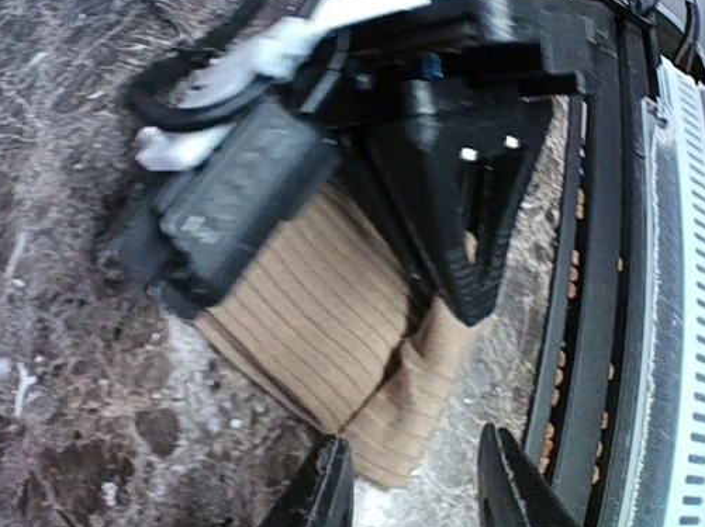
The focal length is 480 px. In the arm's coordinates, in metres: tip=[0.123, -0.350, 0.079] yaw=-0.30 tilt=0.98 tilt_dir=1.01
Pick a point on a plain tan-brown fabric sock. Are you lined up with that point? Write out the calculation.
Plain tan-brown fabric sock: pixel (321, 323)
Going straight down, the gripper lands at: (343, 446)
Error right in the image: about -0.010 m
Error up in the image: about 0.042 m
Image right, in the arm's axes = (cos(yaw), sin(yaw)) = (cos(-0.30), sin(-0.30)) = (0.955, -0.296)
Image up, in the arm's axes = (-sin(yaw), cos(yaw)) = (0.296, 0.955)
Move = error right * image right + error up * image up = -0.010 * (0.955, -0.296) + 0.042 * (0.296, 0.955) = (0.003, 0.043) m
Target = tip + move = (0.123, -0.350) + (0.003, 0.043) = (0.126, -0.307) m
Length of the move = sqrt(0.003^2 + 0.043^2) = 0.043 m
Lined up (within 0.02 m)? 0.043 >= 0.02, so no
